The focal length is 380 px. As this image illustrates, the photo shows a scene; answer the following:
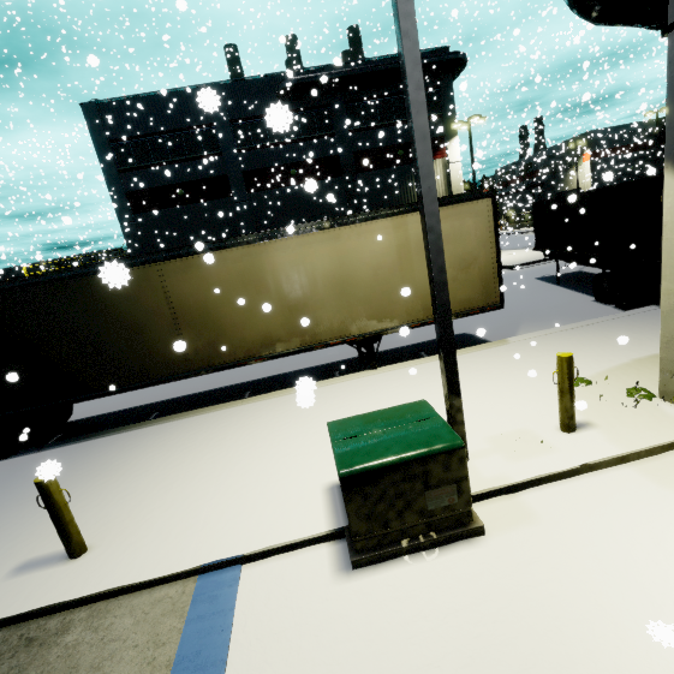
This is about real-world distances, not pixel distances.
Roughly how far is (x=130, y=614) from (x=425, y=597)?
3.12m

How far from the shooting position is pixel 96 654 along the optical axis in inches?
145

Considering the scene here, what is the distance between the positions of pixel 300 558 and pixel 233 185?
90.5 ft

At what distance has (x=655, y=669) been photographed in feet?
8.62

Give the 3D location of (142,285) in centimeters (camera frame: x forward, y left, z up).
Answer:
(841, 418, 111)

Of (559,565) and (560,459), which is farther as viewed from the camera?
(560,459)

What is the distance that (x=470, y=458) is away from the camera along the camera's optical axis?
5274 millimetres

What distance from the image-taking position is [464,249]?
907 cm

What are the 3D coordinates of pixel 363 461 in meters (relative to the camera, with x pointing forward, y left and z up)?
(3.97, -0.28, -1.30)

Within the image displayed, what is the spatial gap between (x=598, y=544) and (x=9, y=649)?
6.10 meters

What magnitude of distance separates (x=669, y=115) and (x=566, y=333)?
18.5 ft

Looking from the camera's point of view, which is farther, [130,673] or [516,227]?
[516,227]

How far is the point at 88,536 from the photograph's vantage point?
5.33 meters

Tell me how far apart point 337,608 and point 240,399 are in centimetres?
732

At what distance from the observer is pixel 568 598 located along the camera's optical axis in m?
3.25

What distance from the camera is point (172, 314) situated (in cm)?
860

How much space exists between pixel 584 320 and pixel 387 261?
21.8 ft

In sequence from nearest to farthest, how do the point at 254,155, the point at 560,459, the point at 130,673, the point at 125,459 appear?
the point at 130,673, the point at 560,459, the point at 125,459, the point at 254,155

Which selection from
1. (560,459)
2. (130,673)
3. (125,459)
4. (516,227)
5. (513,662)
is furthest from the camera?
(516,227)

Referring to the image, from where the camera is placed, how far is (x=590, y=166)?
49504 mm

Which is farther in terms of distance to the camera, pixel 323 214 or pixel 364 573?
pixel 323 214

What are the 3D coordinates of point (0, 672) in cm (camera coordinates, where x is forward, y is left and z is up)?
(370, 325, -325)

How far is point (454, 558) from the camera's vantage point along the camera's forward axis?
3.90m
